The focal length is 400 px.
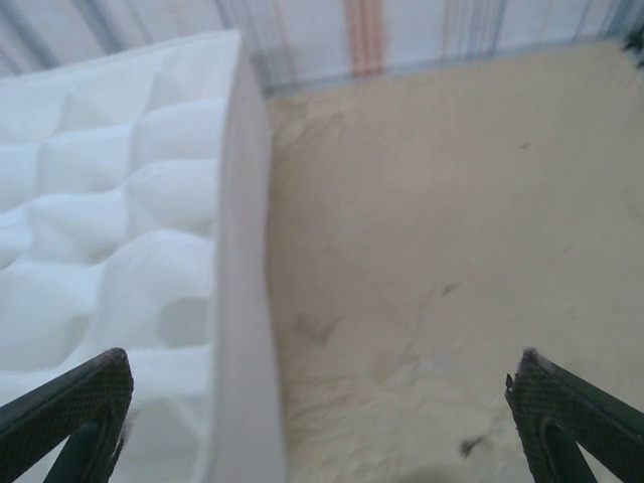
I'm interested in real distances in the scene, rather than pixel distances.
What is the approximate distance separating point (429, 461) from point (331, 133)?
0.937 feet

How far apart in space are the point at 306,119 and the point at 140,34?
0.192 meters

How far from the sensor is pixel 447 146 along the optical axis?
1.159ft

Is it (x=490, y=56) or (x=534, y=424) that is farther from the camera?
(x=490, y=56)

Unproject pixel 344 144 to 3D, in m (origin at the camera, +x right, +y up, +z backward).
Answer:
(0.024, 0.090, -0.376)

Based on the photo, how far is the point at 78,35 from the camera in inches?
15.91

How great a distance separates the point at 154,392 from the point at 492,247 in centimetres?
24.3

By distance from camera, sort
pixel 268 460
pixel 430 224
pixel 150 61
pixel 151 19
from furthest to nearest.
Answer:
pixel 151 19
pixel 150 61
pixel 430 224
pixel 268 460

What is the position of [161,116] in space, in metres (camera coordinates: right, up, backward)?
(-0.120, 0.093, -0.300)

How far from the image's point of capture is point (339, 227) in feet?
1.066

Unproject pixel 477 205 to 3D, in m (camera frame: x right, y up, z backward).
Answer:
(0.126, 0.026, -0.315)

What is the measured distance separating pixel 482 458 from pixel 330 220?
195 millimetres

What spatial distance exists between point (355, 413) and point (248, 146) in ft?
0.648

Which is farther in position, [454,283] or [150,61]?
[150,61]

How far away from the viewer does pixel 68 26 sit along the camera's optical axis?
397 mm

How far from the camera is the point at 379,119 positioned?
15.19 inches

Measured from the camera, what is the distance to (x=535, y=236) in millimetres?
292

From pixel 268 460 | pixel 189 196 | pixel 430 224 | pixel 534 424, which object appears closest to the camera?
pixel 534 424

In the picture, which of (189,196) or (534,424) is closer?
(534,424)

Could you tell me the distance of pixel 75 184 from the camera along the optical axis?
0.933 feet

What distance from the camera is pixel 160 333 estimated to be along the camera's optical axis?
0.206 meters

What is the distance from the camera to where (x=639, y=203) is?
29.3cm

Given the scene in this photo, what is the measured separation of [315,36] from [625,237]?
0.333 m
